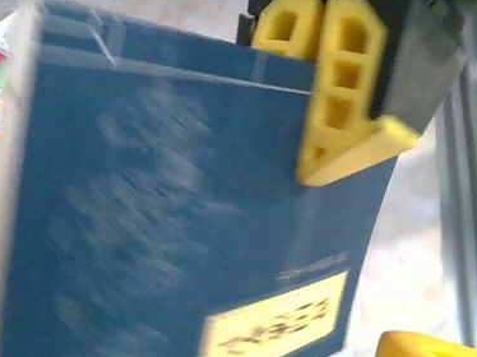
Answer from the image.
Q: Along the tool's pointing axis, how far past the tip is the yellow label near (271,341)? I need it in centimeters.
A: 8.0 cm
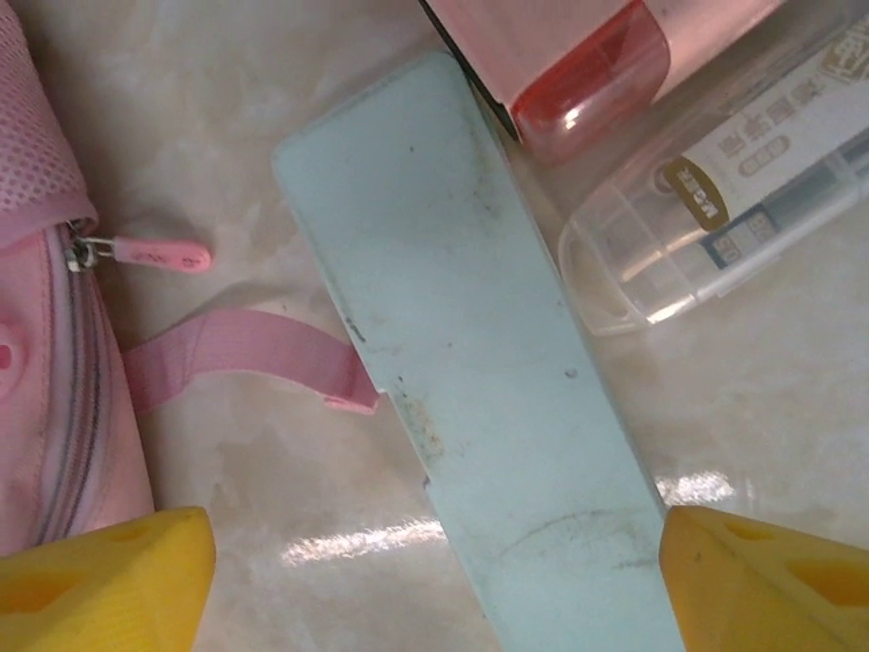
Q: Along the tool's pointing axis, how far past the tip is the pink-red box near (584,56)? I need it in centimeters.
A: 5.4 cm
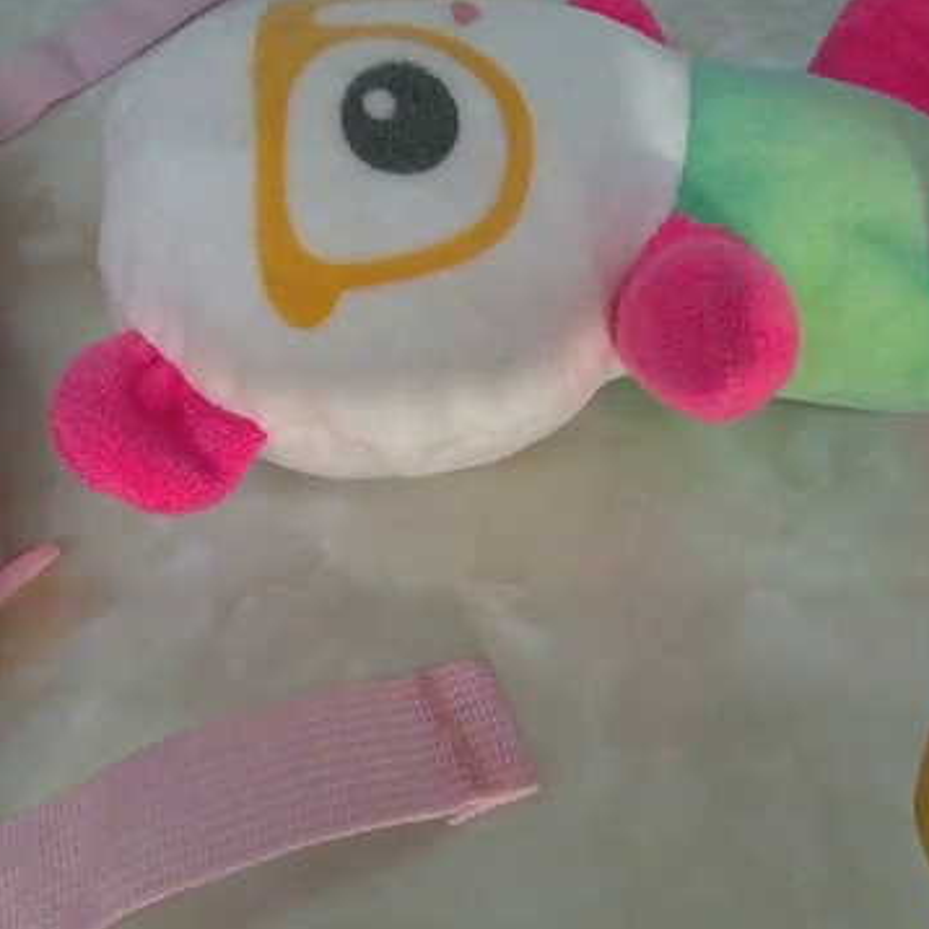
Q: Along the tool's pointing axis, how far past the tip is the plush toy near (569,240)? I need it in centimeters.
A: 9.5 cm
